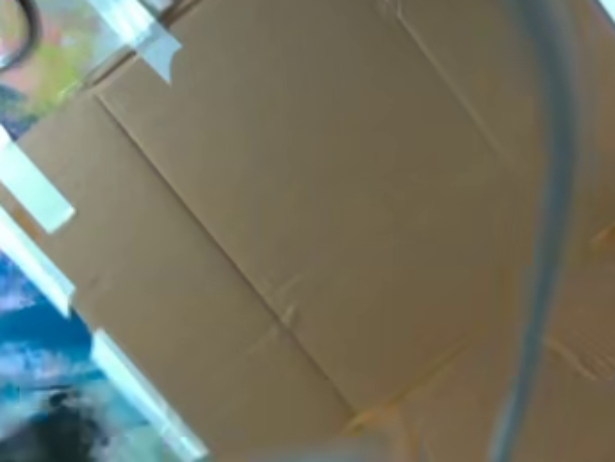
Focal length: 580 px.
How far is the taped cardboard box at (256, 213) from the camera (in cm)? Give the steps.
True size ≈ 69.2 cm
Edges: (83, 315), (517, 60)
Apparent size = √((517 − 83)² + (315 − 60)²) = 503 px
Distance from the camera = focal length × true size ÷ apparent size = 580 × 69.2 ÷ 503 = 79.8 cm
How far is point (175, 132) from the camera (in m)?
0.78
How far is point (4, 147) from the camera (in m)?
0.78
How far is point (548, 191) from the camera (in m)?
0.80
